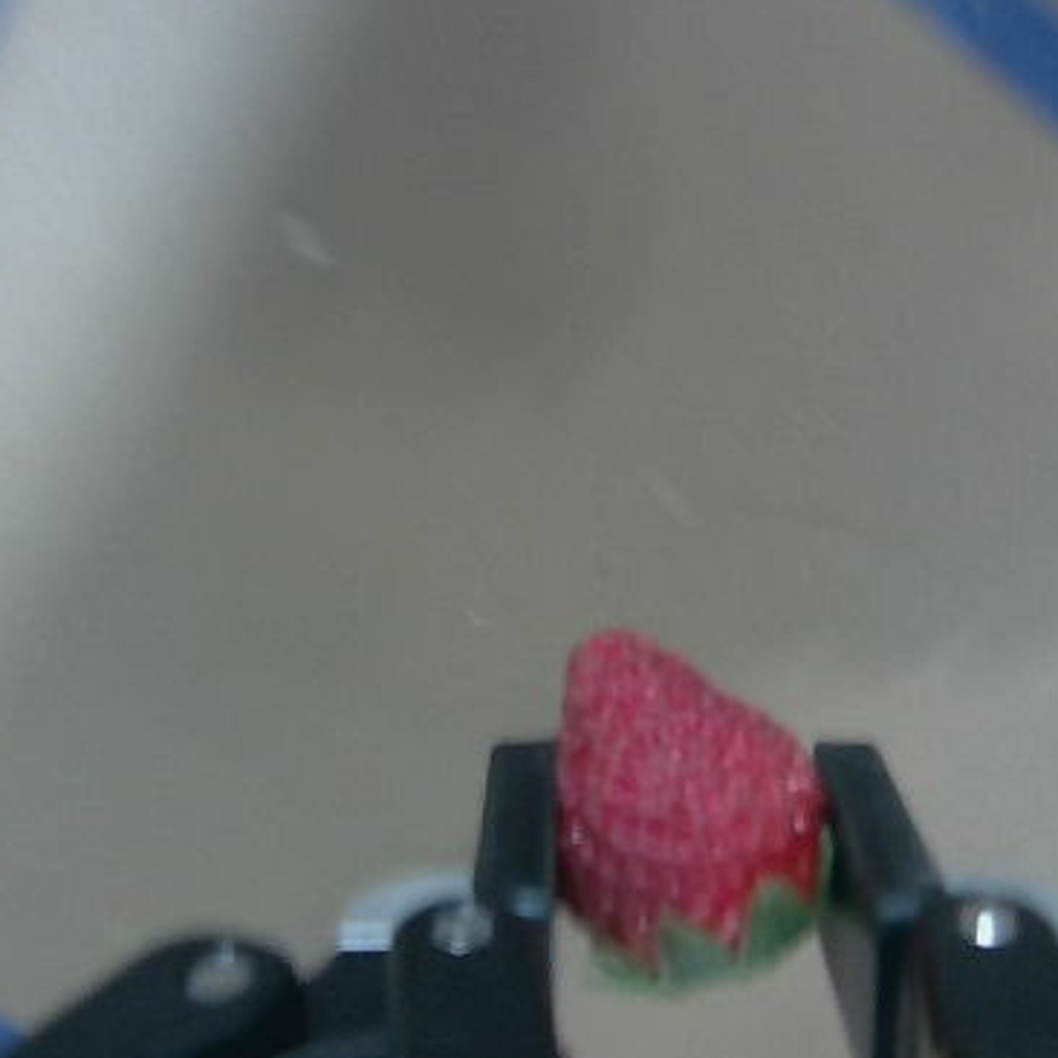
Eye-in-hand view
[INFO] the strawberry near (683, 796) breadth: 2.7 centimetres.
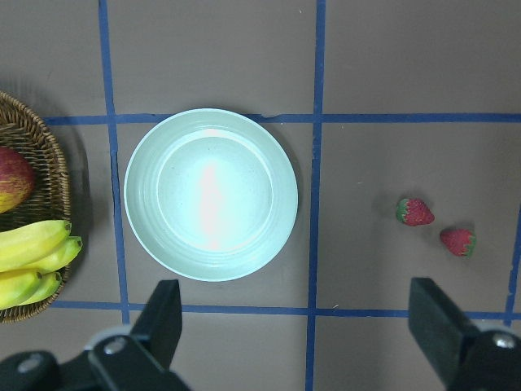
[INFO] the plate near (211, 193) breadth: 19.5 centimetres.
